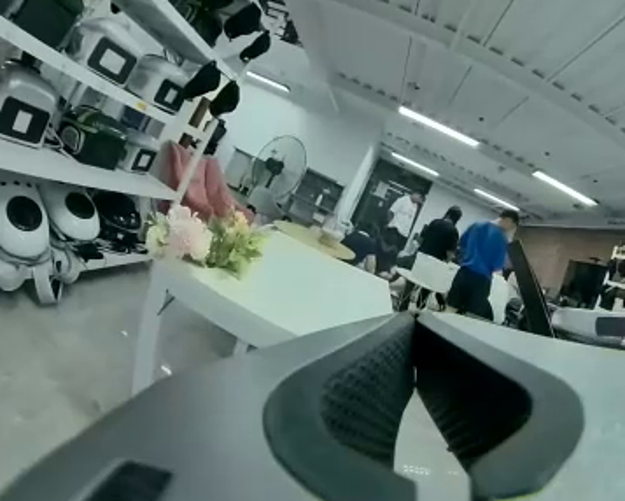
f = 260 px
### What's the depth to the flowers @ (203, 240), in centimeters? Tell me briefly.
The distance from the camera to the flowers @ (203, 240) is 59.0 cm.

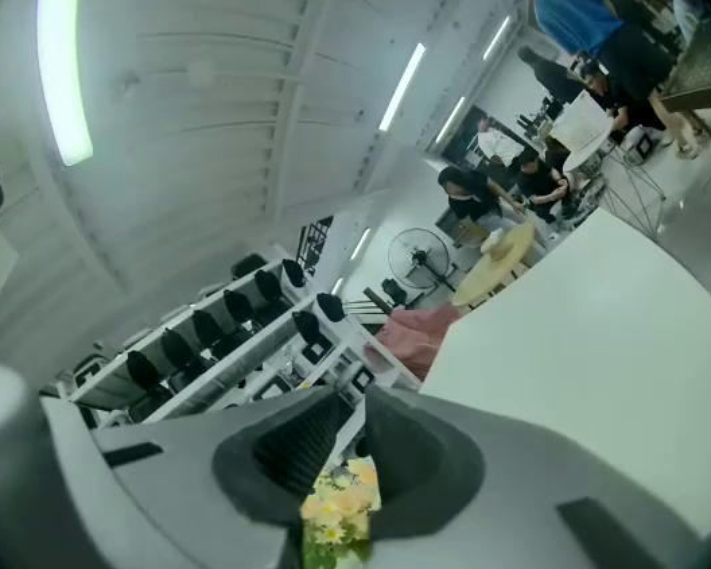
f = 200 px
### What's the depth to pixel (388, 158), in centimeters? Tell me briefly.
The distance from the camera to pixel (388, 158) is 356.4 cm.

